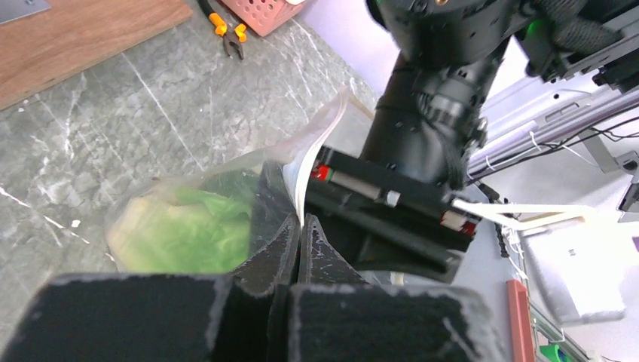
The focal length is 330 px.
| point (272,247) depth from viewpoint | 101 mm |
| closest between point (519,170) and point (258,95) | point (258,95) |
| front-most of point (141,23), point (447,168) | point (447,168) |
